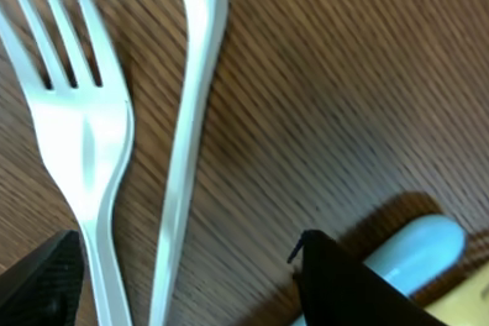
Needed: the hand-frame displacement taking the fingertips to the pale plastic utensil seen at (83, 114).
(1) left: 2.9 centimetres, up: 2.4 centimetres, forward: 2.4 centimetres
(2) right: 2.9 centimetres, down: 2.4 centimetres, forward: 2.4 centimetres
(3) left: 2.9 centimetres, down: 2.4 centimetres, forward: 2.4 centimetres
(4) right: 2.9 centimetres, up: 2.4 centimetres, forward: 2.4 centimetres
1
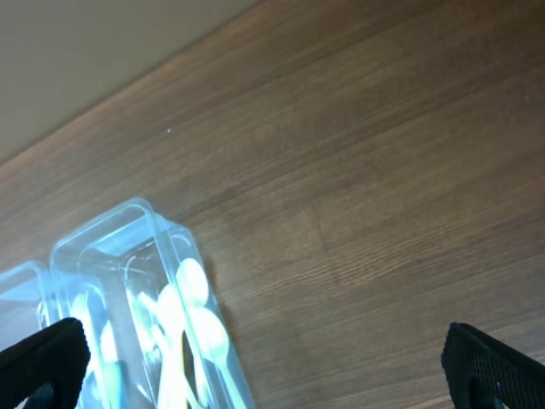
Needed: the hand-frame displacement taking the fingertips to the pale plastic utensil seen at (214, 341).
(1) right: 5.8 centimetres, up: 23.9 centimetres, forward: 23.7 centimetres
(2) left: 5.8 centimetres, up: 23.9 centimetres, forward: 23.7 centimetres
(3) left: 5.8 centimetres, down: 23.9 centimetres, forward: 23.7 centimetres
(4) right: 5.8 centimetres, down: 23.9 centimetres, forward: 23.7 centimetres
3
